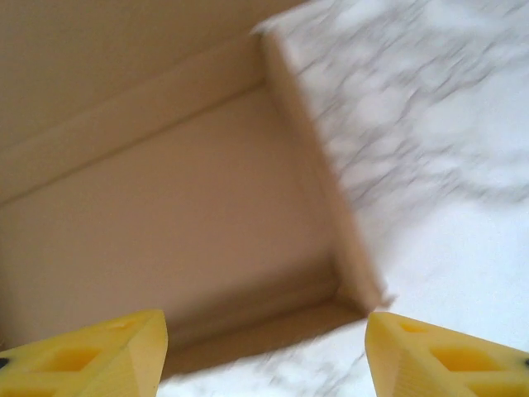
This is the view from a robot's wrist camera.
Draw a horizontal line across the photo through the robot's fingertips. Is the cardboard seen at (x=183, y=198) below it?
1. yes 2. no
2

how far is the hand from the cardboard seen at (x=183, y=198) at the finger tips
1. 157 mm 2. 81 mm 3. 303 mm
1

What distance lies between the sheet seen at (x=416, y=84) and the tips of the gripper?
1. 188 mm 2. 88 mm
1

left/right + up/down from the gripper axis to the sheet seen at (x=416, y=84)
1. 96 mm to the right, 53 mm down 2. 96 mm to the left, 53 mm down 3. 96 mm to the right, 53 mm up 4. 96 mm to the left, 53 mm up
3

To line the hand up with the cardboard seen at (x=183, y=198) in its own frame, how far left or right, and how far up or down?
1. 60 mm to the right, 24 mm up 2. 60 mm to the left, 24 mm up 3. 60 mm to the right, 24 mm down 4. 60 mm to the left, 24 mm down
4

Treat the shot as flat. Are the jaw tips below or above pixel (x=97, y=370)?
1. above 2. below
1

